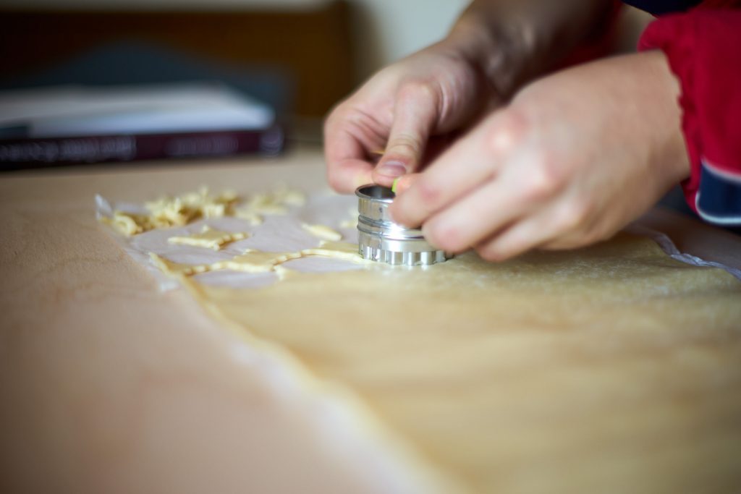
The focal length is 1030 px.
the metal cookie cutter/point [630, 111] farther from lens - The metal cookie cutter.
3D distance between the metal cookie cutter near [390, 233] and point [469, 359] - 114mm.
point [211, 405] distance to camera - 392mm.
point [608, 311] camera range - 467mm.
